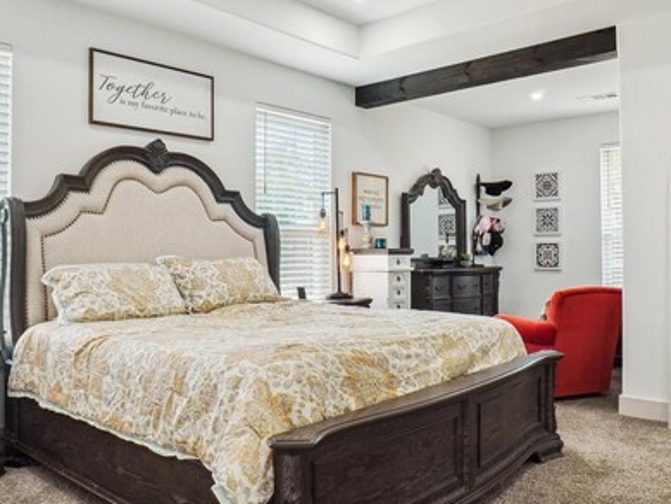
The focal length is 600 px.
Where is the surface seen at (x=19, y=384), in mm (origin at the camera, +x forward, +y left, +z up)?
(3245, 1686, -711)

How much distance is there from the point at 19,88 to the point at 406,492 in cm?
326

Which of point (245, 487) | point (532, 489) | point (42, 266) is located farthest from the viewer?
point (42, 266)

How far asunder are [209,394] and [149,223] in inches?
94.9

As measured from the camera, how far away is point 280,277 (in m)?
5.15

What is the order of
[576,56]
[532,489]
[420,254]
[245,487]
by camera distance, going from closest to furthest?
1. [245,487]
2. [532,489]
3. [576,56]
4. [420,254]

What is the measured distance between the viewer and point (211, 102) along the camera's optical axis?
4.69 m

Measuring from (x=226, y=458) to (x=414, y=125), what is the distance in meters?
5.30

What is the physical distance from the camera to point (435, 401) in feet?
7.47

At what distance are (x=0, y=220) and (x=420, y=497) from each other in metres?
2.88

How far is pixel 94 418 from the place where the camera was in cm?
258

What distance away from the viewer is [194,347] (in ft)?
7.49

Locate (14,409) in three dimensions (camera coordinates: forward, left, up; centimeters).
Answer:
(337, 178, -88)

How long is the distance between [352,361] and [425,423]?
0.39 m

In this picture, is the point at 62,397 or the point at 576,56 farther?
the point at 576,56

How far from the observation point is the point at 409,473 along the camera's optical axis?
2221 millimetres

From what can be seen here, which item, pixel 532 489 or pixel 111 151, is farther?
pixel 111 151

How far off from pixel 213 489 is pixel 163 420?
381 mm

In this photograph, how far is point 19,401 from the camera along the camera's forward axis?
131 inches

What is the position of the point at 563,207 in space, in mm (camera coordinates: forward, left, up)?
(7040, -2687, 511)

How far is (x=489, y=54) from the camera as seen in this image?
486 cm

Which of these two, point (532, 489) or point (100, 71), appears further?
point (100, 71)

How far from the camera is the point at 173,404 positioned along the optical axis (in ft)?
7.04
